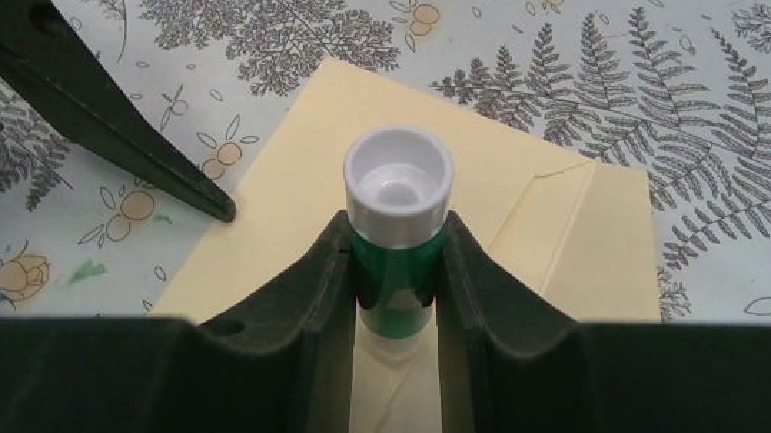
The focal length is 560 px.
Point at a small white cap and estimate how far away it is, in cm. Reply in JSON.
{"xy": [398, 167], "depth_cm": 10.3}
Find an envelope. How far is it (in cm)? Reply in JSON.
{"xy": [561, 217], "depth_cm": 18.6}
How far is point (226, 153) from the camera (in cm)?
20.8
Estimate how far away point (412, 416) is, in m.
0.162
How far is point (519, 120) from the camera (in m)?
0.205
